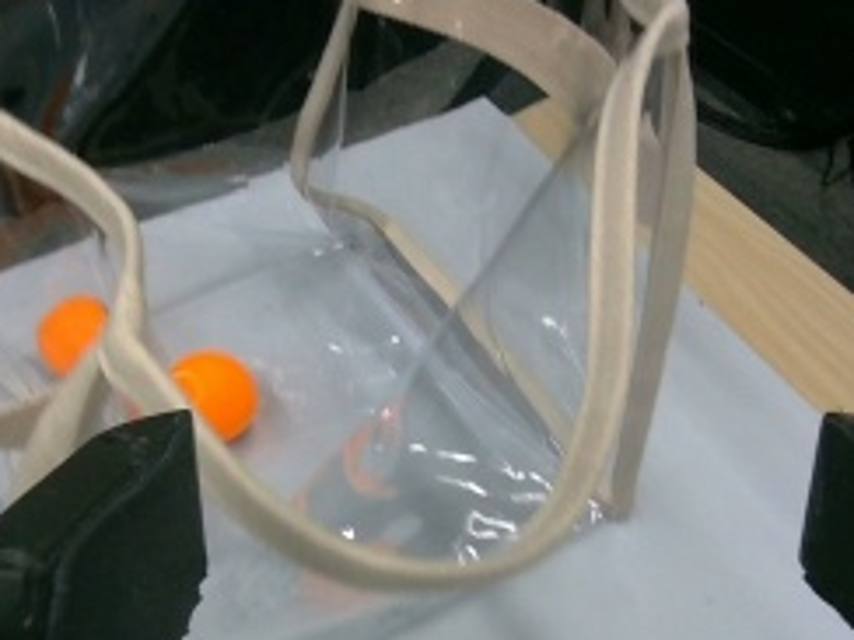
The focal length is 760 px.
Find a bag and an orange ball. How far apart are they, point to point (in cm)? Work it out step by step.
Bag: pixel (411, 274), depth ≈ 39.9 cm
Orange ball: pixel (211, 375), depth ≈ 32.7 cm
Offset in the image plane ≈ 10.1 cm
Depth offset = 39.9 − 32.7 = 7.2 cm
Distance = √(offset in the image plane² + depth offset²) = √(10.1² + 7.2²) = 12.4 cm
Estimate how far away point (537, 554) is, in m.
0.13
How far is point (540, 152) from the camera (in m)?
0.46
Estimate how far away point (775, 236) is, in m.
0.46
